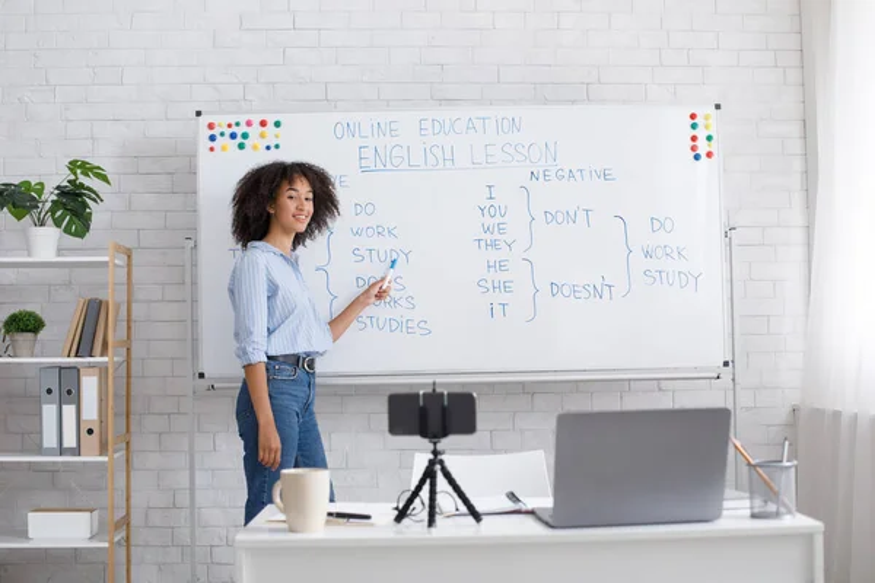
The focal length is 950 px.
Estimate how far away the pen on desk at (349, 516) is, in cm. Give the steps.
Edge pixels: (326, 514), (371, 518)
Physical size ≈ 8.4 cm
Apparent size = √((371 − 326)² + (518 − 514)²) = 45 px
Depth = focal length × physical size / apparent size = 950 × 8.4 / 45 = 177.3 cm
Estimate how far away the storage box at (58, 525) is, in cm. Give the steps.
Edge pixels: (27, 523), (98, 523)
Physical size ≈ 24.2 cm
Apparent size = 98 − 27 = 71 px
Depth = focal length × physical size / apparent size = 950 × 24.2 / 71 = 323.8 cm
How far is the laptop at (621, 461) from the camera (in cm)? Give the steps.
Edge pixels: (553, 468), (728, 462)
Physical size ≈ 29.9 cm
Apparent size = √((728 − 553)² + (468 − 462)²) = 175 px
Depth = focal length × physical size / apparent size = 950 × 29.9 / 175 = 162.3 cm
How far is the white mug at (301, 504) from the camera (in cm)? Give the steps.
Edge pixels: (301, 468), (301, 533)
Physical size ≈ 11.3 cm
Apparent size = 533 − 468 = 65 px
Depth = focal length × physical size / apparent size = 950 × 11.3 / 65 = 165.2 cm
